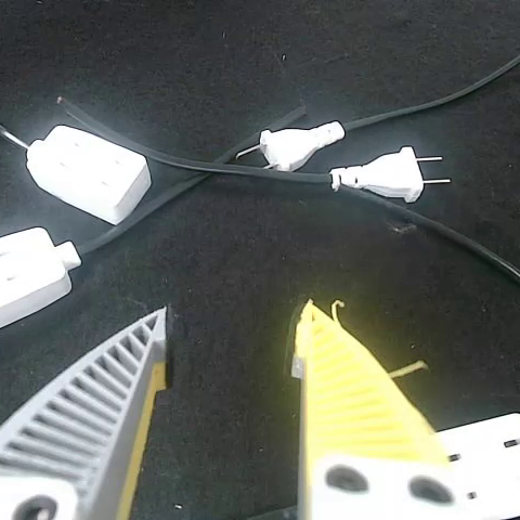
Seen from the camera, does reaching the white plug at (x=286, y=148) from its right put the hand between the white outlet block at (x=501, y=465) and the white plug?
[A] no
[B] yes
[B] yes
Moving the center of a region of interest from the white outlet block at (x=501, y=465) over to the corded white block at (x=86, y=170), is the horizontal move to the left or right?
[A] right
[B] left
[B] left
Were the corded white block at (x=86, y=170) exchanged with an item placed at the very middle of the picture, in which direction, right or left, would the item be carried?
[A] right
[B] left
[B] left
If a scanner read this picture from top to bottom, which of the white plug or the white outlet block at (x=501, y=465) would get scanned last?
[A] the white outlet block
[B] the white plug
[A] the white outlet block
With scissors working down from the picture's top, which of the white plug or the white outlet block at (x=501, y=465) do they reach first?
[A] the white plug
[B] the white outlet block
[A] the white plug
